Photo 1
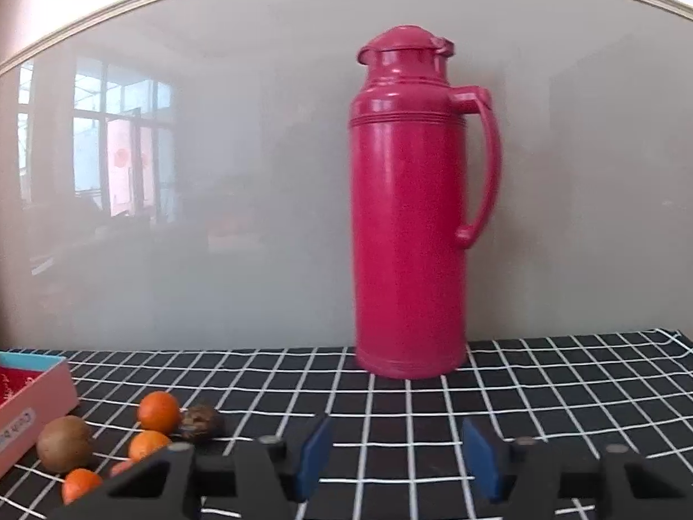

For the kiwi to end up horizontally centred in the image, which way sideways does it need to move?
right

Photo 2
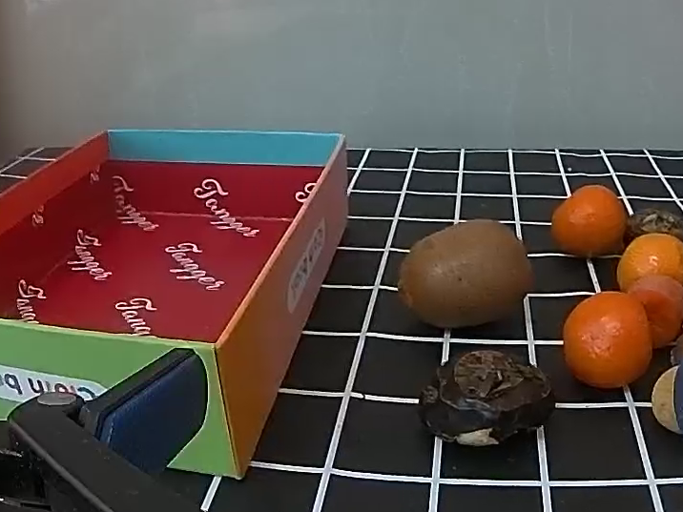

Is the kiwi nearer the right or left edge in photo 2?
right

